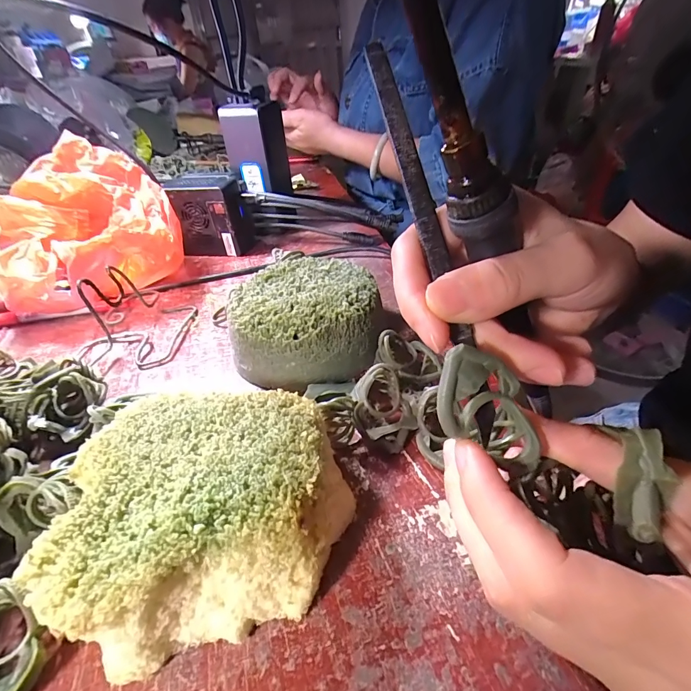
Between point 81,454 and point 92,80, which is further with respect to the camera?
point 92,80

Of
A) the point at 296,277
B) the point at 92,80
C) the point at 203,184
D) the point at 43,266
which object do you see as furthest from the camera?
the point at 92,80

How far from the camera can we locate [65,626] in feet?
0.368

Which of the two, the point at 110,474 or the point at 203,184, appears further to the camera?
the point at 203,184

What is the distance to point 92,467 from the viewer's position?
159 millimetres

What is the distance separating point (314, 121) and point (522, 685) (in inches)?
24.28

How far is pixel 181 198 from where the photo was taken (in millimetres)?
384

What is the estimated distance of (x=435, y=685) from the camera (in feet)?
0.414

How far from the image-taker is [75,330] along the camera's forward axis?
1.062ft

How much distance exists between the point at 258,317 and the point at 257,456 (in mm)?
103

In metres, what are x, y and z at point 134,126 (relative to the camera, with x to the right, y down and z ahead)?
(-0.343, -0.355, 0.615)

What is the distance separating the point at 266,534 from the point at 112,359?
220 mm

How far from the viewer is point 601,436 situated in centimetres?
12.2

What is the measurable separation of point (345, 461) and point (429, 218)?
4.95 inches

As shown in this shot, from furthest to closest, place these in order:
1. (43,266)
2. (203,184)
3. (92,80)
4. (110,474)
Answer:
1. (92,80)
2. (203,184)
3. (43,266)
4. (110,474)

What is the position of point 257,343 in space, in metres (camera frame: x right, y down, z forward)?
(-0.054, -0.001, 0.232)

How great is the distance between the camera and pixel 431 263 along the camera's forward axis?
0.140 meters

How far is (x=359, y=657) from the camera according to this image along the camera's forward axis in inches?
5.26

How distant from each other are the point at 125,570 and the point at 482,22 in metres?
0.590

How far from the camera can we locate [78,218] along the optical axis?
33.3 centimetres

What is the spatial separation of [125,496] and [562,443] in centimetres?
16.0

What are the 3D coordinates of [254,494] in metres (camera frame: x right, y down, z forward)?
(-0.034, 0.055, 0.141)

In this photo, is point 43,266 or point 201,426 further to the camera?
point 43,266
